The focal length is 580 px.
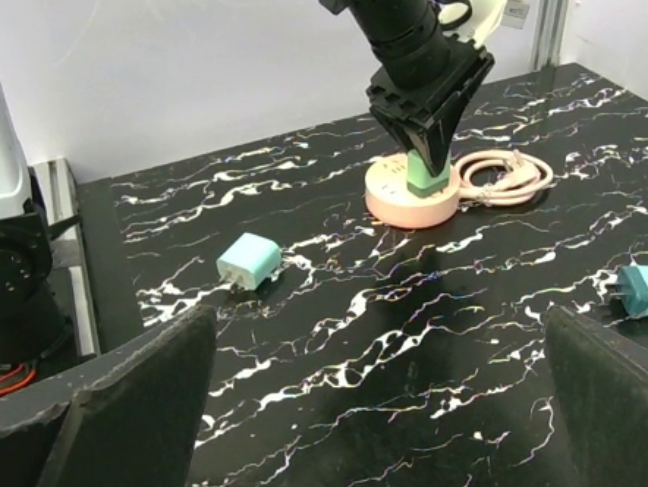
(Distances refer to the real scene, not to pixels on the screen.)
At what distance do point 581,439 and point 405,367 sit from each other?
0.339 metres

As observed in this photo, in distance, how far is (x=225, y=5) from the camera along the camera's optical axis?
27.36 inches

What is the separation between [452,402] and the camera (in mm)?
423

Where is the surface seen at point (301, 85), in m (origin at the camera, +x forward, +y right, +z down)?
(0.790, -0.029, -0.214)

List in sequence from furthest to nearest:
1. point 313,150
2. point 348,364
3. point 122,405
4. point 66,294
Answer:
point 313,150 → point 66,294 → point 348,364 → point 122,405

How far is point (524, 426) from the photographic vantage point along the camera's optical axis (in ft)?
1.317

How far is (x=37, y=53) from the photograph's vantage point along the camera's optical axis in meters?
0.660

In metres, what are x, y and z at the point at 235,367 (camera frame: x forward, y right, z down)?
(0.467, -0.070, 0.099)

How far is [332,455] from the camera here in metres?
0.401

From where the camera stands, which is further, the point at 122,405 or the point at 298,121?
the point at 298,121

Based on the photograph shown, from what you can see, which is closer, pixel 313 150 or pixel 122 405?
pixel 122 405

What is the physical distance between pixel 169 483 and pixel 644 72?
2.753 feet

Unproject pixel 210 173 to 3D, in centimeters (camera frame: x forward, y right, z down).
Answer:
(68.7, -13.1, -8.1)

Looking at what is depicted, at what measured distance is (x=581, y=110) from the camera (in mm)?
747

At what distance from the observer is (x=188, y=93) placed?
29.28 inches

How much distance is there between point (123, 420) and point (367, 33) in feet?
1.319

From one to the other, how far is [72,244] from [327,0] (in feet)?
1.169

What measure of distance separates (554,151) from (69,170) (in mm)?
595

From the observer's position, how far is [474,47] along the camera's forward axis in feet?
1.563

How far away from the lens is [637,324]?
462 millimetres

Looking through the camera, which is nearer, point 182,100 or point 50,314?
point 50,314

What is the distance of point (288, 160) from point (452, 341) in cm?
32.8

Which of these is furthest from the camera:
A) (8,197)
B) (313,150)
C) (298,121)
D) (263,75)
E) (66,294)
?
(298,121)
